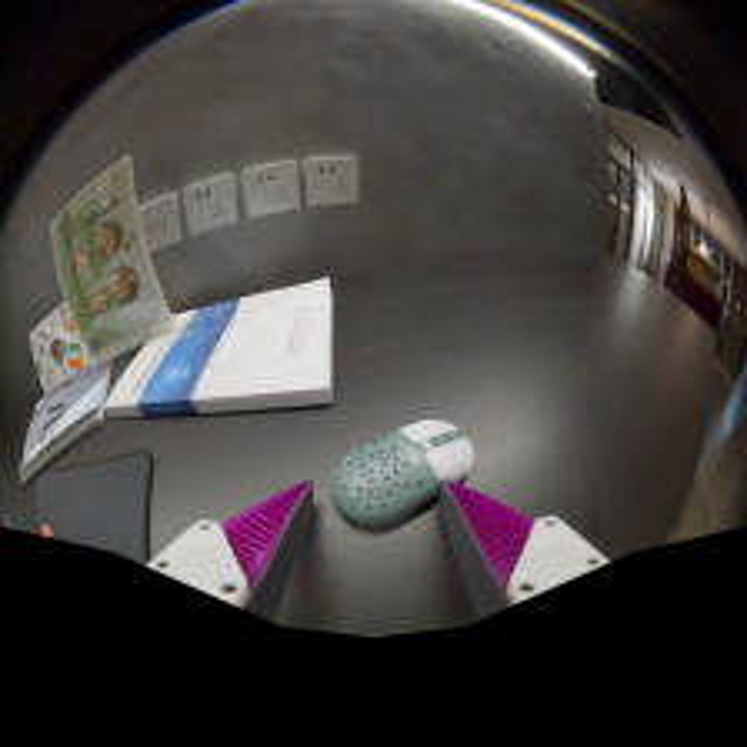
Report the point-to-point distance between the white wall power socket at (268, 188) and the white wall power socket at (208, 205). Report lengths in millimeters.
102 millimeters.
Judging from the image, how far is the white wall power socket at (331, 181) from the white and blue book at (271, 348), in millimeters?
305 millimeters.
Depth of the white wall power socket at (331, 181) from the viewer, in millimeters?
401 millimeters.
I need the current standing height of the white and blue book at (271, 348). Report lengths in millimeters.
35 millimeters.
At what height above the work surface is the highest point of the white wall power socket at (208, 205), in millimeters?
221 millimeters.
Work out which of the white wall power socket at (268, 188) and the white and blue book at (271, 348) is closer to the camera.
The white and blue book.
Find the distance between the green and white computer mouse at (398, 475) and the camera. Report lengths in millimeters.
175 millimeters.
